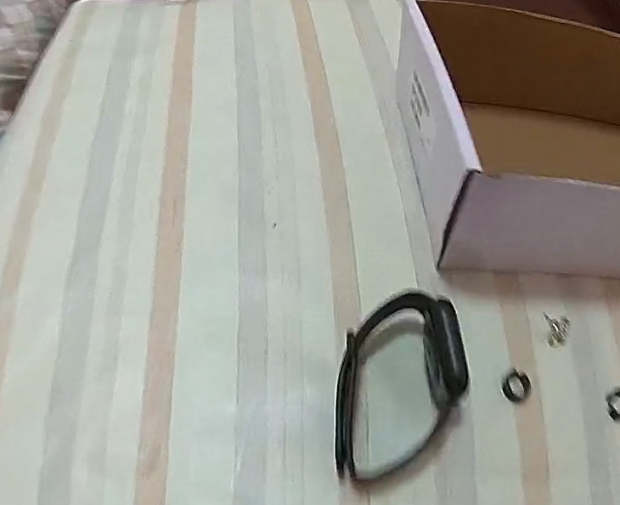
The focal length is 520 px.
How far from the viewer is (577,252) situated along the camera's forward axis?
225mm

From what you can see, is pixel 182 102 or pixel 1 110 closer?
pixel 182 102

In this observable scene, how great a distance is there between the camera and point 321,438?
0.20 meters

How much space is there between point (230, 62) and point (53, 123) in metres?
0.12

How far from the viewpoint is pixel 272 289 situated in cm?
23.5

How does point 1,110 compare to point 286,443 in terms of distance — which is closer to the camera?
point 286,443

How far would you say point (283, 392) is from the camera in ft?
0.69

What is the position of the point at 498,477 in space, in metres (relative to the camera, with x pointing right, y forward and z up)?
(0.082, 0.192, -0.085)

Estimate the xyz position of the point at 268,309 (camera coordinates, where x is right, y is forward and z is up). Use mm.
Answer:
(-18, 230, -25)

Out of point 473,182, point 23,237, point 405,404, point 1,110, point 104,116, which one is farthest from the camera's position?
point 1,110

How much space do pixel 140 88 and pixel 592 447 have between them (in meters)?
0.32

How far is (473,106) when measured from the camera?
30.1 cm

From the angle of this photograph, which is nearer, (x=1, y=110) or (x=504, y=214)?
(x=504, y=214)

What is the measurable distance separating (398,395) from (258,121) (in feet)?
0.56

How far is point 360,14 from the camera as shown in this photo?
357 mm

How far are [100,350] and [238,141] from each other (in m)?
0.14

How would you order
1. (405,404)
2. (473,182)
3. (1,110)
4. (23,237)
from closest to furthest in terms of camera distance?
(473,182) < (405,404) < (23,237) < (1,110)

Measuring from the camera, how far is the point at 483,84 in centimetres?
28.9

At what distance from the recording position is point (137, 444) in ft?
0.64

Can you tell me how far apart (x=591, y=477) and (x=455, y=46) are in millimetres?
221

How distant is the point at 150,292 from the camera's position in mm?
234

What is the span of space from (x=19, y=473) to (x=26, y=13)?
425mm

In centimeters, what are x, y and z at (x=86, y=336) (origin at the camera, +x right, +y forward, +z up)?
(-10.2, 22.1, -3.7)
